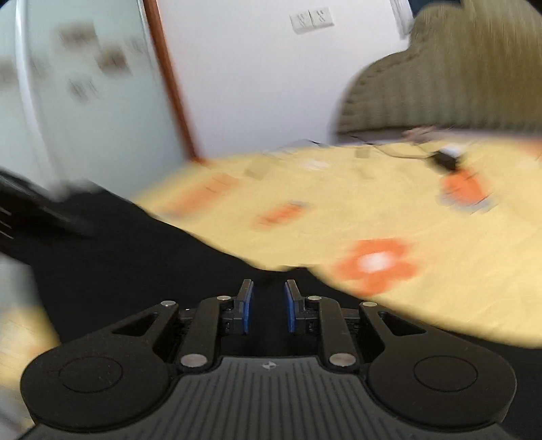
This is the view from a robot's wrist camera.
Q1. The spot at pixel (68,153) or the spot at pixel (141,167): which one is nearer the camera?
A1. spot at pixel (68,153)

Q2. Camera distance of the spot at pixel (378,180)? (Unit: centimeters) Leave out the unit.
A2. 42.9

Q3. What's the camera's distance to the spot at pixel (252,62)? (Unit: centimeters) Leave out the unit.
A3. 96.5

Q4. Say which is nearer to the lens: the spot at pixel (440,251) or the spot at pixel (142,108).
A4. spot at pixel (440,251)

